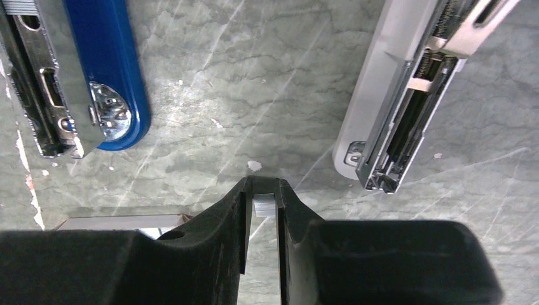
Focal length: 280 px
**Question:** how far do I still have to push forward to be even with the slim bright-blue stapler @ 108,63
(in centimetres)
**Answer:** 1.6

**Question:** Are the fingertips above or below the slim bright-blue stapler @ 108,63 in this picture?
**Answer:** below

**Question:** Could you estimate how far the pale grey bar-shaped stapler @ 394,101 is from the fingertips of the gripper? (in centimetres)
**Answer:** 7.8

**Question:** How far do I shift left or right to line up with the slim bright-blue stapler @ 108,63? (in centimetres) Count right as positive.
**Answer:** -6.1

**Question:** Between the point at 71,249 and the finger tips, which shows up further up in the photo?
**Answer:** the finger tips

